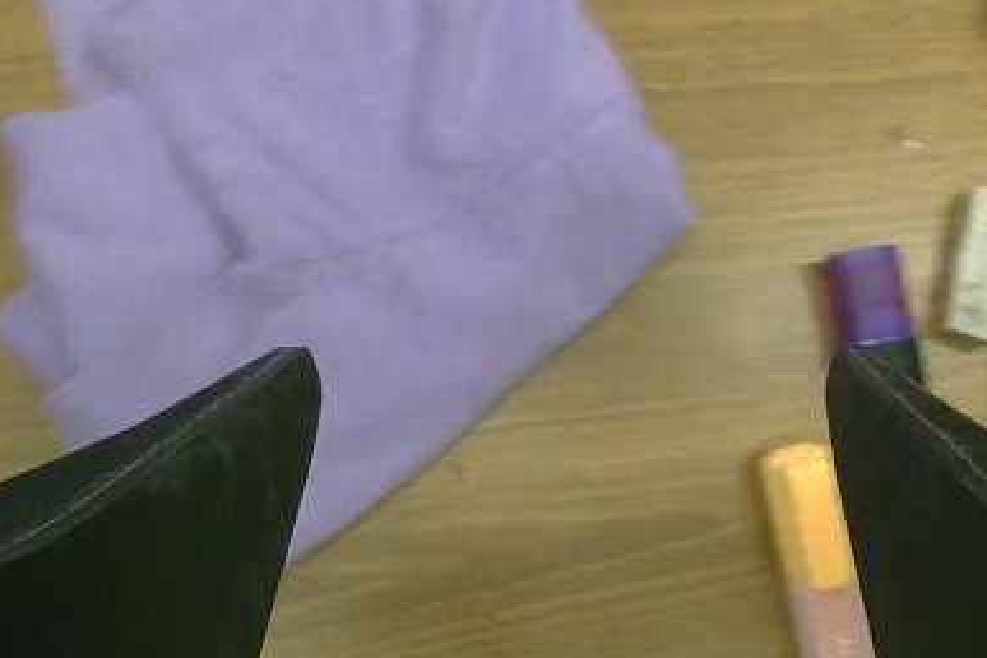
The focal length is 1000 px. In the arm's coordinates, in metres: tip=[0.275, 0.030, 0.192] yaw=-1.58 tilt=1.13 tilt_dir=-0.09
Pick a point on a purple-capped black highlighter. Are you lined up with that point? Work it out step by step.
Purple-capped black highlighter: pixel (863, 279)
Where the gripper would land, going straight down: (498, 443)
Gap right in the image: about 0.118 m
Gap up in the image: about 0.055 m
Image right, in the arm's axes = (cos(yaw), sin(yaw)) = (cos(-1.58), sin(-1.58)) = (-0.009, -1.000)
Image up, in the arm's axes = (-sin(yaw), cos(yaw)) = (1.000, -0.009)
Move = gap right * image right + gap up * image up = 0.118 * (-0.009, -1.000) + 0.055 * (1.000, -0.009) = (0.054, -0.118) m
Goal = tip + move = (0.275, 0.030) + (0.054, -0.118) = (0.329, -0.088) m
Distance to move = sqrt(0.054^2 + (-0.118)^2) = 0.130 m
Lined up (within 0.02 m)? 0.130 >= 0.02, so no
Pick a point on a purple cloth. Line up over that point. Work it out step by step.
Purple cloth: pixel (353, 133)
Where the gripper would land, going straight down: (498, 443)
Gap right in the image: about -0.048 m
Gap up in the image: about 0.088 m
Image right, in the arm's axes = (cos(yaw), sin(yaw)) = (cos(-1.58), sin(-1.58)) = (-0.009, -1.000)
Image up, in the arm's axes = (-sin(yaw), cos(yaw)) = (1.000, -0.009)
Move = gap right * image right + gap up * image up = -0.048 * (-0.009, -1.000) + 0.088 * (1.000, -0.009) = (0.088, 0.047) m
Goal = tip + move = (0.275, 0.030) + (0.088, 0.047) = (0.363, 0.077) m
Distance to move = sqrt(0.088^2 + 0.047^2) = 0.100 m
Lined up before moving (within 0.02 m)? 0.100 >= 0.02, so no
